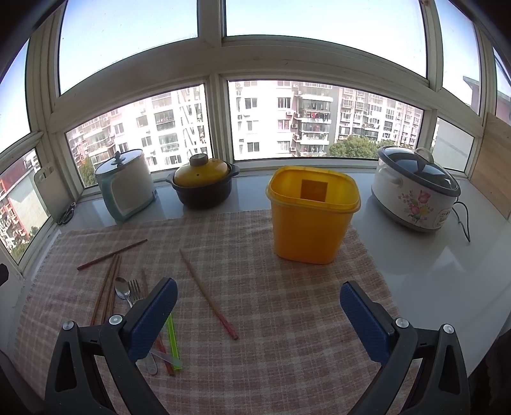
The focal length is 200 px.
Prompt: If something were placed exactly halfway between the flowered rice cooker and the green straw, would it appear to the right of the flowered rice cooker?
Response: no

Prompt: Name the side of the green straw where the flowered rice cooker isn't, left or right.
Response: left

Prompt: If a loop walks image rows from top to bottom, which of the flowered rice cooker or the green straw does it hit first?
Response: the flowered rice cooker

